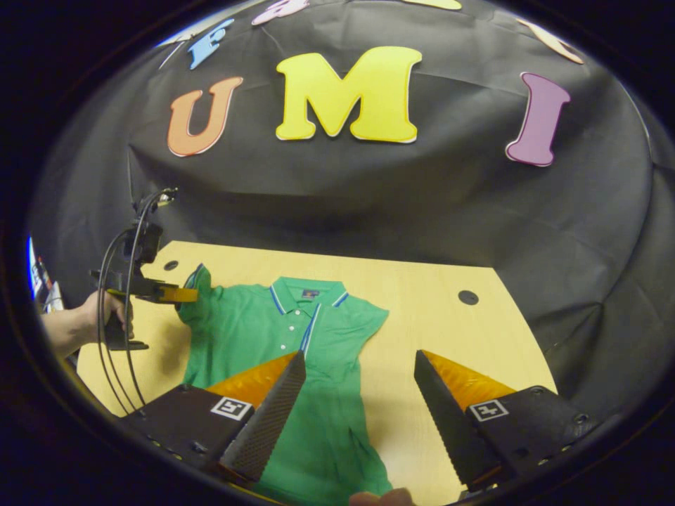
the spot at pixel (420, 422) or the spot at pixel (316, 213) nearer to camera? spot at pixel (420, 422)
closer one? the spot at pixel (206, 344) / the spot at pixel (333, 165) spot at pixel (206, 344)
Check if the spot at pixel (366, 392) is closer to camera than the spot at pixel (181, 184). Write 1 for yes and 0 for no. 1
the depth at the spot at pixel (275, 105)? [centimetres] 43.1
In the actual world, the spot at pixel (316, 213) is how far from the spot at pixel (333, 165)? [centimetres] 16.0
